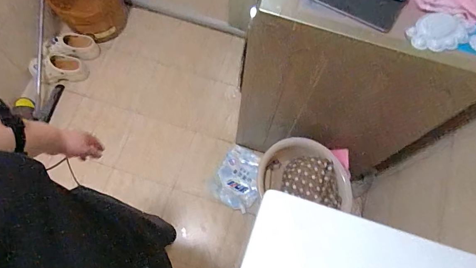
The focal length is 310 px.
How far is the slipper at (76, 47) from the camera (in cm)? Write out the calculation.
Opposite edges: (47, 44), (100, 52)
Real size parallel to the image plane ≈ 27.1 cm
Apparent size = √((100 - 47)² + (52 - 44)²) = 54 px
Depth = focal length · real size / apparent size = 310 · 27.1 / 54 = 155.6 cm
